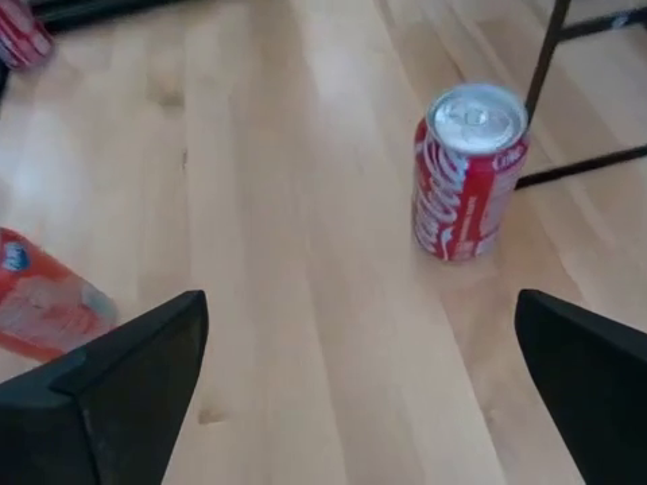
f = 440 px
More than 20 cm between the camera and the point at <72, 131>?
Yep
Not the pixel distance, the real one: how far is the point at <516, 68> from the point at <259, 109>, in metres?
0.261 m
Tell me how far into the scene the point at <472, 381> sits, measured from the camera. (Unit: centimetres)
29.1 cm
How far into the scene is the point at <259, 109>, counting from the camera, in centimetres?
45.5 cm
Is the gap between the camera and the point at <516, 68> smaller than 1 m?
Yep
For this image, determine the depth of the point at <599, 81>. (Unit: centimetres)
40.6 cm
